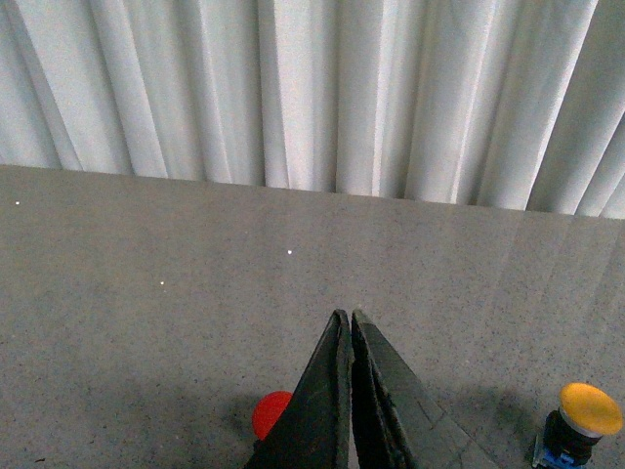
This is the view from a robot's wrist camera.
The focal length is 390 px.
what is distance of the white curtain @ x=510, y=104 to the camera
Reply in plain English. I'd say 608 mm.
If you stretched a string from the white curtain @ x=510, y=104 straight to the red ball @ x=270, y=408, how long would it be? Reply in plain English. Best guess: 585 mm.
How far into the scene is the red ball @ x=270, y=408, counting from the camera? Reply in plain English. Its depth is about 263 mm.
